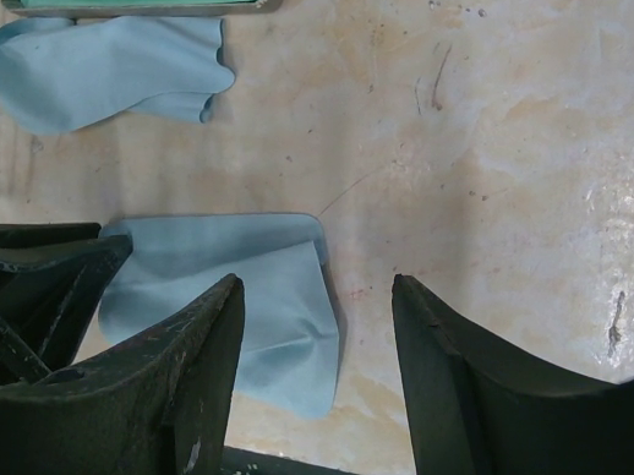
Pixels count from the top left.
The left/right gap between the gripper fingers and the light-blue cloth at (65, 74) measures 13.9 cm to the left.
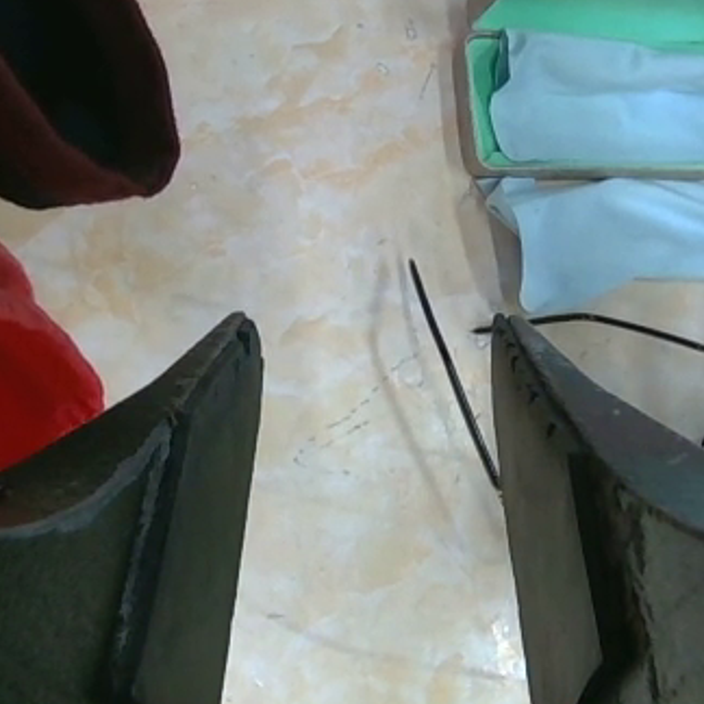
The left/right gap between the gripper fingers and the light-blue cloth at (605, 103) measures 10.9 cm to the right.
